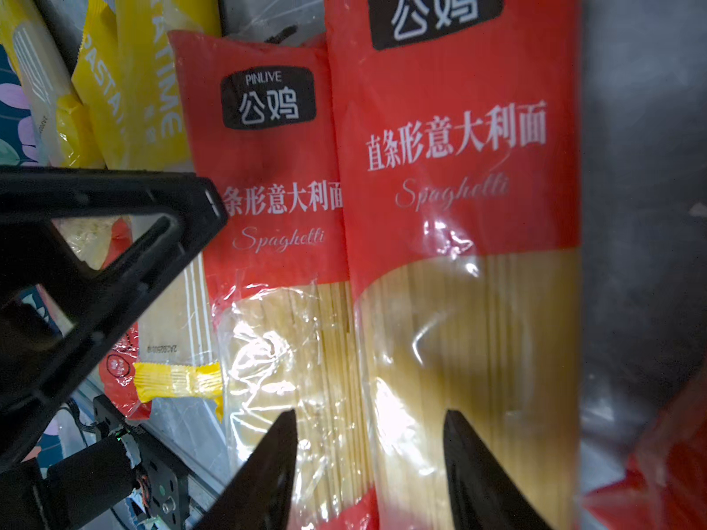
Operator: In terms of depth, which comes first from the camera: the point at (332, 304) or the point at (176, 356)?
Robot: The point at (332, 304)
Operator: Does the point at (188, 130) or the point at (631, 489) sit farther from the camera?
Robot: The point at (188, 130)
Operator: For this image, determine the depth of the point at (251, 308).
Robot: 133 mm
Operator: Which sits closer to the camera, the point at (514, 436) or the point at (186, 95), in this frame?
Robot: The point at (514, 436)
